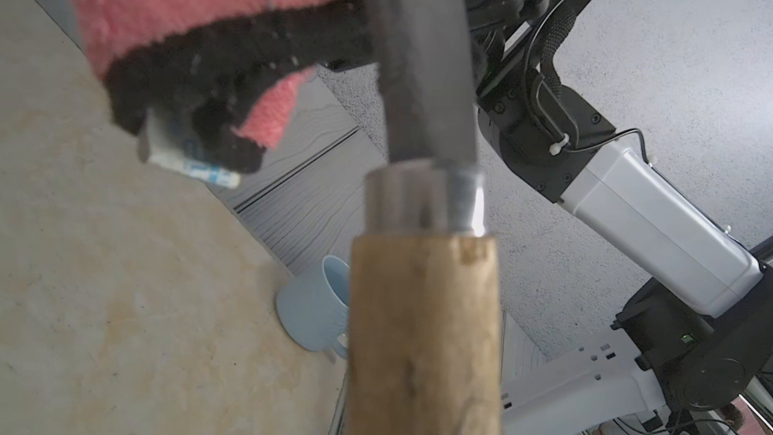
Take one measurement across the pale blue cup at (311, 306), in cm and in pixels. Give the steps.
True size ≈ 10.6 cm
Edges: (310, 350), (313, 267)
Size in the image = √((313 - 310)² + (350 - 267)²) = 83 px
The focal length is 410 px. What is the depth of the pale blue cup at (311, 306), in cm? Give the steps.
Depth = focal length · true size / size in the image = 410 · 10.6 / 83 = 52.4 cm
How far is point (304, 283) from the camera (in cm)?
53.7
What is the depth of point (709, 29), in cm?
54.2
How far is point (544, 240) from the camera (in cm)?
66.4
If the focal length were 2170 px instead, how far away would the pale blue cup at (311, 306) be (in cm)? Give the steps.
Depth = focal length · true size / size in the image = 2170 · 10.6 / 83 = 277.1 cm
